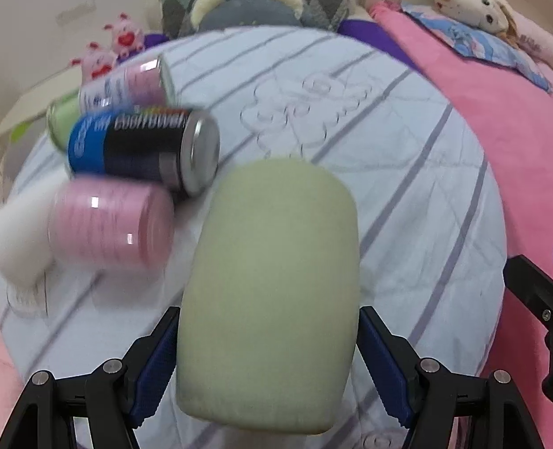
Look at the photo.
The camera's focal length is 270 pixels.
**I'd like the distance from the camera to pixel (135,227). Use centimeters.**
Estimated at 13.3 cm.

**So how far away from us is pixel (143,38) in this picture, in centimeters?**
I'd say 66.3 cm.

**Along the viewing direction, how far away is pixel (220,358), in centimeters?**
The depth is 7.9 cm.

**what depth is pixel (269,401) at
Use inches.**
Estimated at 2.8 in.

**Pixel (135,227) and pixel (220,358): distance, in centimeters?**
Roughly 8.9 cm.

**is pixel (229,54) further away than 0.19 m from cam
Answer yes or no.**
Yes

